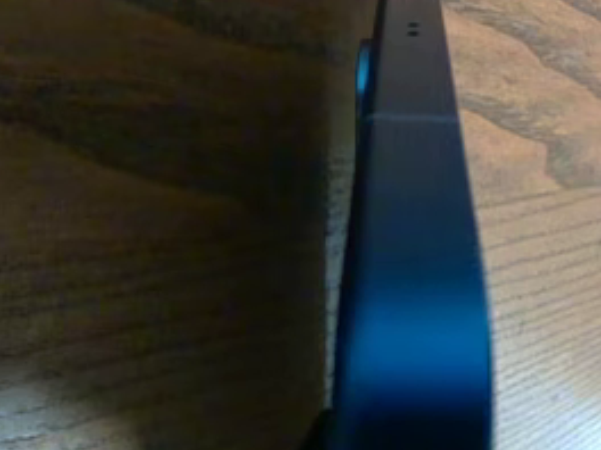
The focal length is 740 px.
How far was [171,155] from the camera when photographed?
88mm

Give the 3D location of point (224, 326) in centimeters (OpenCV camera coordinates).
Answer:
(-1.0, 1.4, 10.5)

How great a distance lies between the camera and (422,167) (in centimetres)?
6.7

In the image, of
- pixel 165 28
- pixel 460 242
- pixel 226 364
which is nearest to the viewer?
pixel 460 242

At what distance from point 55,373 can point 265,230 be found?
0.031 metres

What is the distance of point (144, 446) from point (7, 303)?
3.2 cm

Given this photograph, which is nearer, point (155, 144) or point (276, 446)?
point (155, 144)

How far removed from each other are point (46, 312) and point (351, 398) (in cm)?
4.5

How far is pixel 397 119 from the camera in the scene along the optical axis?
2.87 inches

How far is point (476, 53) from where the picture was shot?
0.397 feet

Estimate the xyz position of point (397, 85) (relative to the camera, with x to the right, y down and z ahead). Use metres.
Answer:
(0.010, -0.015, 0.078)

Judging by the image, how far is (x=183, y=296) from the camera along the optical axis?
98 millimetres

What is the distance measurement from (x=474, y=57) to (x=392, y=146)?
59mm

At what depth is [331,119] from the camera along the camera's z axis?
10.3 cm

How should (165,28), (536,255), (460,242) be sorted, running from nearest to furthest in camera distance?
(460,242), (165,28), (536,255)

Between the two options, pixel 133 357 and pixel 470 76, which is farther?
pixel 470 76

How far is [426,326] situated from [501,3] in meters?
0.084

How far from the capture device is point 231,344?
0.352 ft

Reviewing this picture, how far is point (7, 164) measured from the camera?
0.248 feet

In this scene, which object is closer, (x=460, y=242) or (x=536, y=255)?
(x=460, y=242)

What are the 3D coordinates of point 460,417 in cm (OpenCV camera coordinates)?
(1.1, 1.4, 5.2)

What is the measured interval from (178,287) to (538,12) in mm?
81

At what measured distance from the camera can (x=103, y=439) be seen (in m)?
0.098
